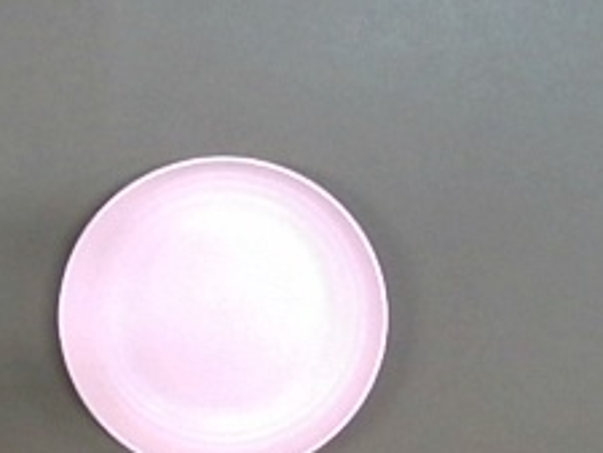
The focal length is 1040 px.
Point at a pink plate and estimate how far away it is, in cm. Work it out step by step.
Position in the image: (226, 306)
Endpoints: (60, 317), (387, 317)
Span in the image = 387 - 60 = 327 px
Physical span ~ 19.7 cm
Distance = focal length * physical span / span in the image = 1040 * 19.7 / 327 = 62.7 cm
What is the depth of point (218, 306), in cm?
63.7
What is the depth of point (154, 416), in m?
0.64
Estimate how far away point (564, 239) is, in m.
0.64
